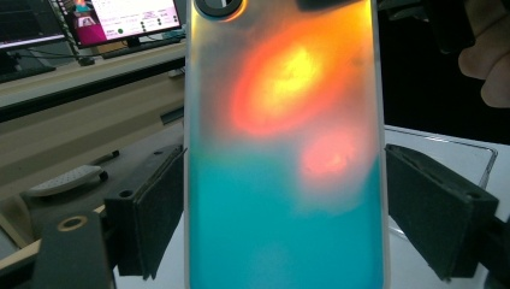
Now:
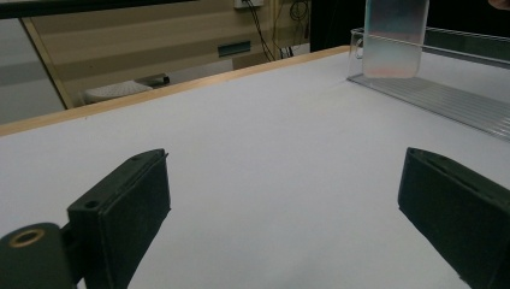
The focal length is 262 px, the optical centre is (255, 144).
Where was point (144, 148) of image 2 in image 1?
out of view
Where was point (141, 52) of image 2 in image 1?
[78, 139]
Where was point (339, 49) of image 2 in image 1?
hidden
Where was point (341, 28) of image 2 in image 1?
hidden
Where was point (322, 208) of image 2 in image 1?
out of view
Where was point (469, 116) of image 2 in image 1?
hidden
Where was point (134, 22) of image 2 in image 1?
[64, 112]
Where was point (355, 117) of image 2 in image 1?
hidden
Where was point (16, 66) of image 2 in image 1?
out of view
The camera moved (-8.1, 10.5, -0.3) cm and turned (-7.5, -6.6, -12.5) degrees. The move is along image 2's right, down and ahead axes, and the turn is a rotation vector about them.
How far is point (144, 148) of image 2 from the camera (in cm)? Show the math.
Same point in image 1: out of view, so can't triangulate
Depth by eye ≈ 27.7 cm
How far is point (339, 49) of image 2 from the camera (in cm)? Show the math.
Same point in image 1: hidden, so can't triangulate
Depth by eye ≈ 61.9 cm
